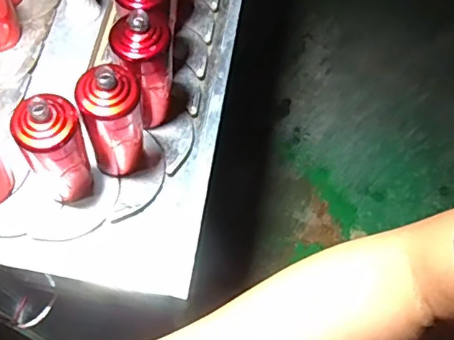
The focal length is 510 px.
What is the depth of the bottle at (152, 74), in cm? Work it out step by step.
Opposite edges: (120, 18), (165, 121)
Real size ≈ 16.2 cm
Size in the image = √((165 - 120)² + (121 - 18)²) = 112 px
Depth = focal length · real size / size in the image = 510 · 16.2 / 112 = 73.8 cm
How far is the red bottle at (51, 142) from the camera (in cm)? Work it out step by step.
Opposite edges: (40, 93), (66, 204)
Real size ≈ 15.4 cm
Size in the image = √((66 - 40)² + (204 - 93)²) = 114 px
Depth = focal length · real size / size in the image = 510 · 15.4 / 114 = 68.9 cm
